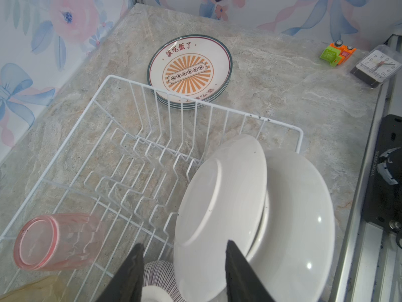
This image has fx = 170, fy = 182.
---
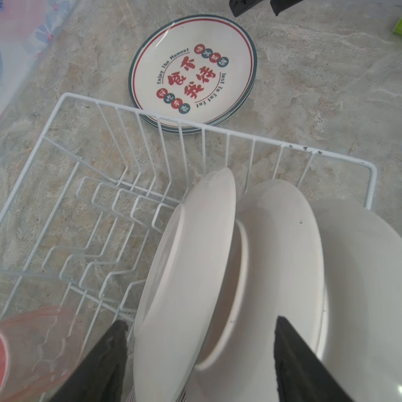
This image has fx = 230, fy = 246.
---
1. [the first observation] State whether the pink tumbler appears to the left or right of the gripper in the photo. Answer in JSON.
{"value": "left"}
